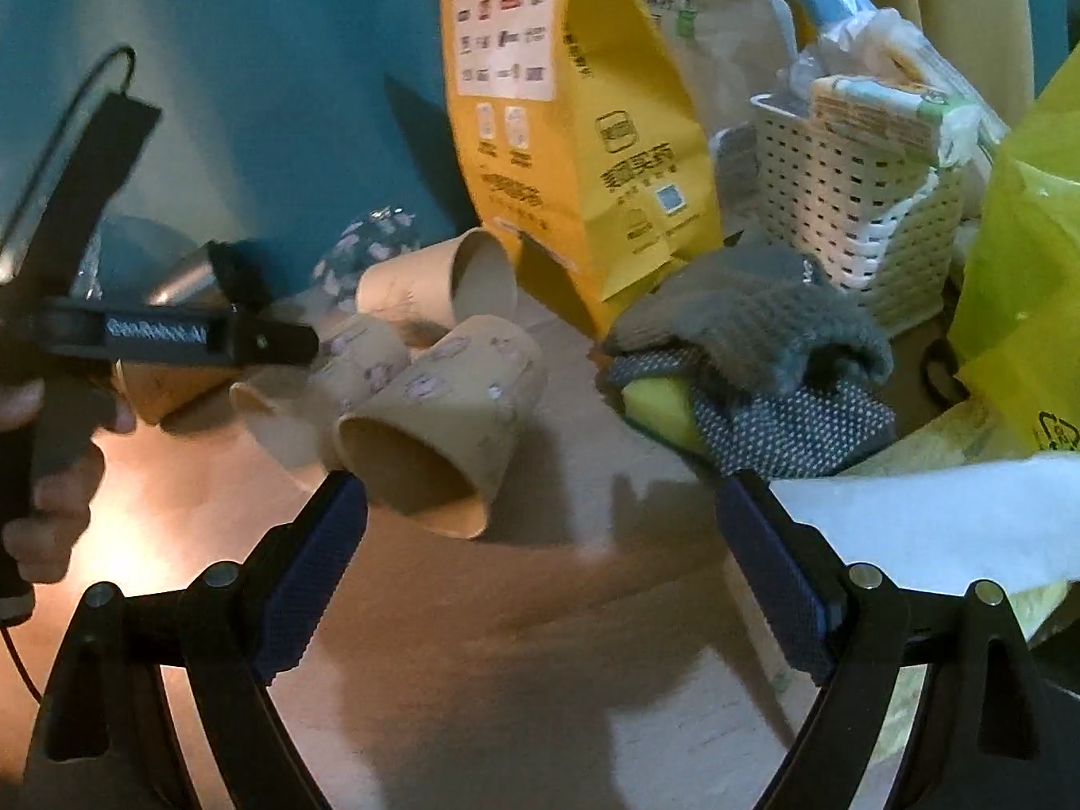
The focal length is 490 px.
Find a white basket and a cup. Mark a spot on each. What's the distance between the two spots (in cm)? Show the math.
White basket: pixel (877, 217), depth ~ 17.5 cm
Cup: pixel (431, 443), depth ~ 16.4 cm
Gap in the image plane ~ 20.5 cm
Depth gap = 17.5 - 16.4 = 1.1 cm
Straight-line distance = sqrt(gap in the image plane**2 + depth gap**2) = sqrt(20.5**2 + 1.1**2) = 20.5 cm
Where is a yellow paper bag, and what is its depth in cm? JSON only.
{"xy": [582, 153], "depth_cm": 20.5}
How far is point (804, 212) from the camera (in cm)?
21.7
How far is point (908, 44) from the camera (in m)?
0.137
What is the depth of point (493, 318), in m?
0.233
